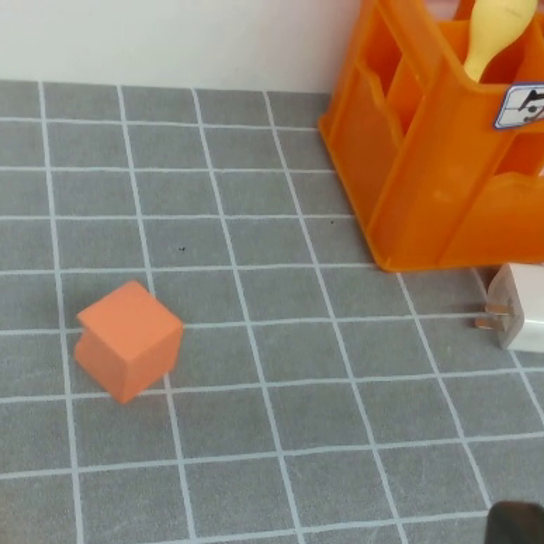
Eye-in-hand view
- What's the depth to the orange cube?
Options: 0.386 m | 0.070 m | 0.219 m | 0.124 m
- 0.386 m
- Looking at the orange cube, how wide is it?
Options: 0.049 m | 0.153 m | 0.087 m
- 0.049 m
